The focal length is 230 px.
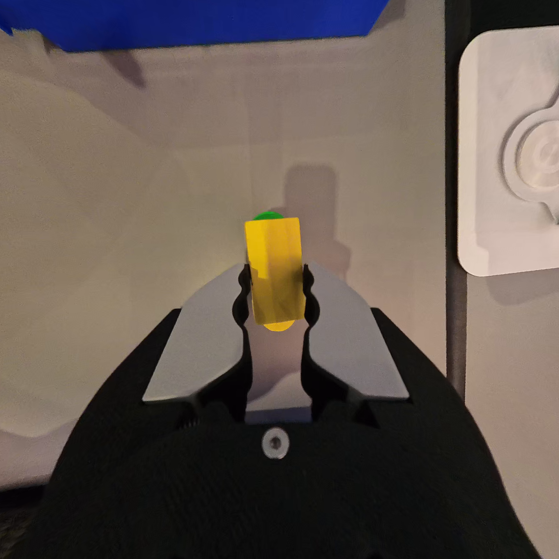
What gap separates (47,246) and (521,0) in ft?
1.624

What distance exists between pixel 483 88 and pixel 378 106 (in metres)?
0.100

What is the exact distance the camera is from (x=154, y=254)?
22.9cm

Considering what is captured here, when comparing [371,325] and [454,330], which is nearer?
[371,325]

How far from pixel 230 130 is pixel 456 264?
10.47 inches

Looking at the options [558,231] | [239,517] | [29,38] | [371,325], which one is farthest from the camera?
[558,231]

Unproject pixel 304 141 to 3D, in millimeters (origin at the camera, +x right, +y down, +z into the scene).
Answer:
(23, -130, 222)

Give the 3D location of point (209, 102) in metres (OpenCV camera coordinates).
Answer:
(-0.063, -0.160, 0.212)

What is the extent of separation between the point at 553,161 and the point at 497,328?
0.175 meters

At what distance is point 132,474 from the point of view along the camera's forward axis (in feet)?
0.150

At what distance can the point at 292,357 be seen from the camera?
0.832ft

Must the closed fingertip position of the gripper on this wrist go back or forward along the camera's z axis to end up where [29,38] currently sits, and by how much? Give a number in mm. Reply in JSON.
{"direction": "forward", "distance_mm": 51}

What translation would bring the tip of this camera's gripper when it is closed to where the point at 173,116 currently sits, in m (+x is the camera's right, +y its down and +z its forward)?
(-0.095, -0.141, 0.067)

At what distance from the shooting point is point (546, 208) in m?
0.241

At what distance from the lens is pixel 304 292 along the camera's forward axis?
135 mm

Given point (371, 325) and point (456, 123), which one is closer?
point (371, 325)

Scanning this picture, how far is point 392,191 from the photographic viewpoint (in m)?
0.234

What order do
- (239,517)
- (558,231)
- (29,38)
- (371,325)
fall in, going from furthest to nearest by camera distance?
(558,231)
(29,38)
(371,325)
(239,517)

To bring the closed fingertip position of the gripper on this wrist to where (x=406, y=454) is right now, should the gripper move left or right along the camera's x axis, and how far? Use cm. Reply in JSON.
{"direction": "right", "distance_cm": 2.8}

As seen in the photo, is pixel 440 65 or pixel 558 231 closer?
pixel 440 65

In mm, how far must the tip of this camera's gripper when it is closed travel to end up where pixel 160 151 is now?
171

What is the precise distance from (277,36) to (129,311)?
286mm

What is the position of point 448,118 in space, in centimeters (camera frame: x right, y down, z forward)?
(16.4, -15.6, 22.7)

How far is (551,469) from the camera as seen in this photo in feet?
0.970

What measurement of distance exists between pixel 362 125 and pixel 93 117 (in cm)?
24.5

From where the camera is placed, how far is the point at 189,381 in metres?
0.067

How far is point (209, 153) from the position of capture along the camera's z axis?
21.9 centimetres
